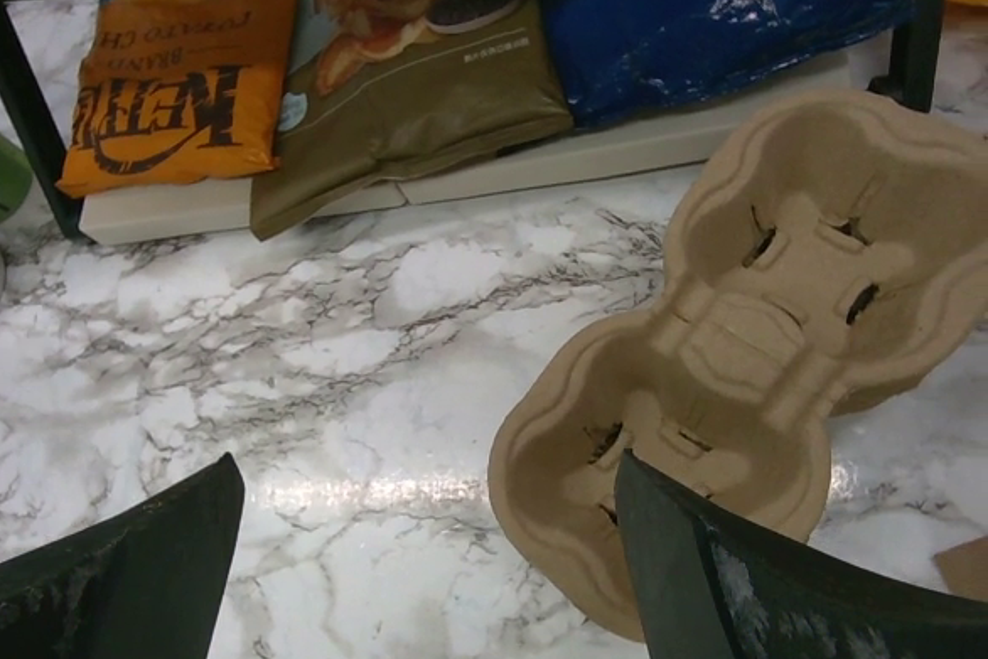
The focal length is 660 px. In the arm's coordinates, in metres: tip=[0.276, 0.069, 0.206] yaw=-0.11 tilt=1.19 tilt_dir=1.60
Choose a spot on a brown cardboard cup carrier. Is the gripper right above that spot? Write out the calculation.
Brown cardboard cup carrier: at (825, 246)
Spot straight below the gripper: (524, 520)
Offset right in the picture: about 0.123 m
Offset up in the picture: about 0.109 m
Picture right, in the arm's axes = (cos(yaw), sin(yaw)) = (cos(-0.11), sin(-0.11)) = (0.994, -0.110)
Picture up, in the arm's axes = (-sin(yaw), cos(yaw)) = (0.110, 0.994)
Move = offset right * picture right + offset up * picture up = 0.123 * (0.994, -0.110) + 0.109 * (0.110, 0.994) = (0.134, 0.095) m
Goal = tip + move = (0.276, 0.069) + (0.134, 0.095) = (0.410, 0.164) m
Distance to move = sqrt(0.134^2 + 0.095^2) = 0.164 m
Lined up (within 0.02 m)? 0.164 >= 0.02, so no
